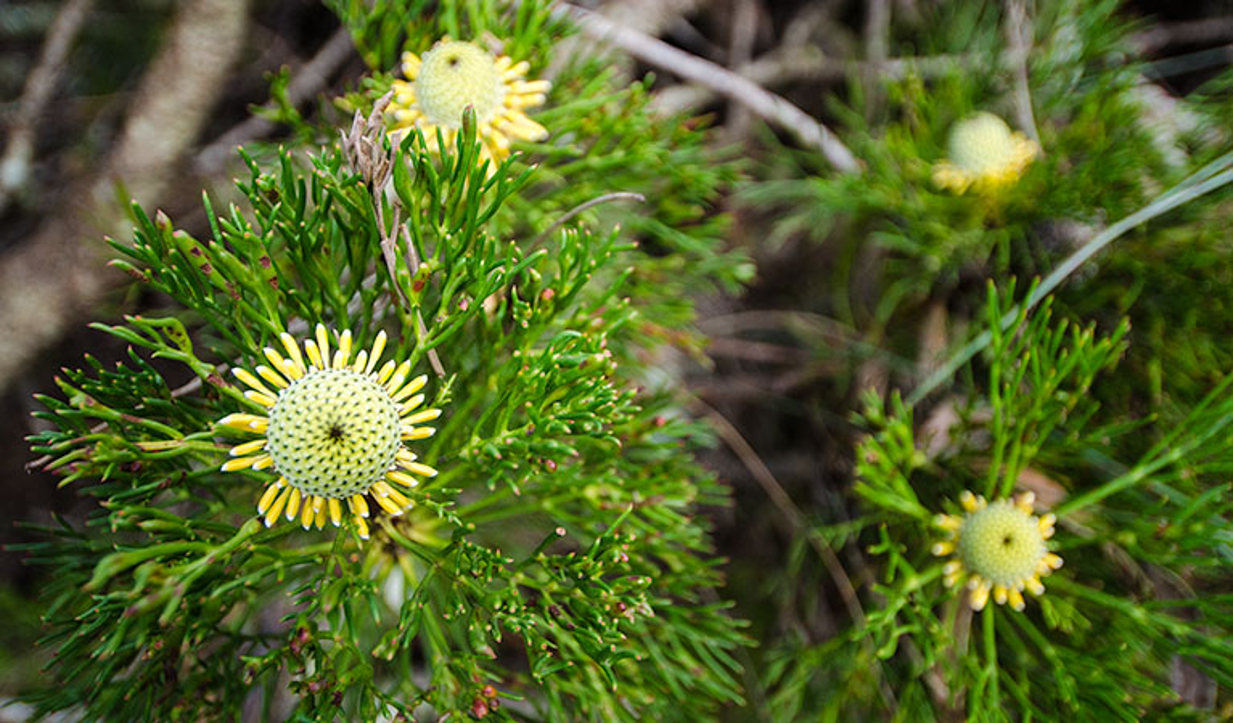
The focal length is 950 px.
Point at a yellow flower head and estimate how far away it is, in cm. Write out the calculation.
Pixel: (331, 431)
Edge pixels: (219, 420), (436, 471)
Size in pixels = sqrt((436 - 219)^2 + (471 - 420)^2) = 223 px
Actual size ≈ 4.3 cm
Depth = focal length * actual size / size in pixels = 950 * 4.3 / 223 = 18.3 cm
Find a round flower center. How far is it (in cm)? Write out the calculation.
Pixel: (333, 432)
Edge pixels: (267, 450), (397, 416)
Size in pixels = sqrt((397 - 267)^2 + (450 - 416)^2) = 134 px
Actual size ≈ 2.5 cm
Depth = focal length * actual size / size in pixels = 950 * 2.5 / 134 = 17.7 cm
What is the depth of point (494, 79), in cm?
21.4
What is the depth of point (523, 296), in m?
0.205
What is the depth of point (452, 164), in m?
0.192
